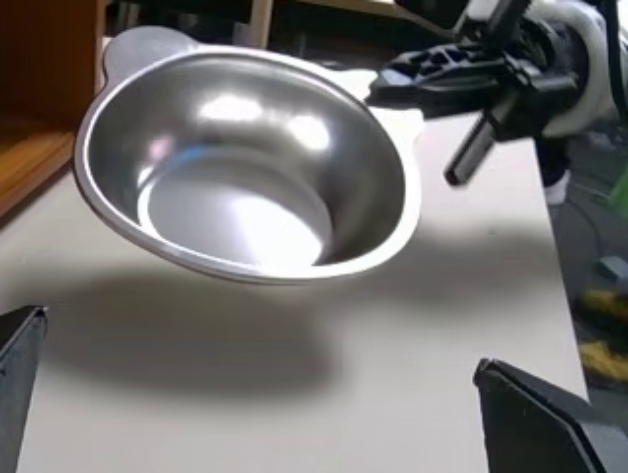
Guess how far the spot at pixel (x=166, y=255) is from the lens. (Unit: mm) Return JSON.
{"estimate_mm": 280}
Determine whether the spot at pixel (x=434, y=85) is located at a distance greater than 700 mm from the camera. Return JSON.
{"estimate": false}
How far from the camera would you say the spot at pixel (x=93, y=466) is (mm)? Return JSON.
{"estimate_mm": 244}
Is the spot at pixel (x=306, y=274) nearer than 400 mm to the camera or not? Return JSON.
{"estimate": true}
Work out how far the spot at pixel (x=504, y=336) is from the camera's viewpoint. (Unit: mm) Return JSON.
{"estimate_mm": 362}
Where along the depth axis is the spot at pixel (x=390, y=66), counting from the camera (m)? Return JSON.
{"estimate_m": 0.386}
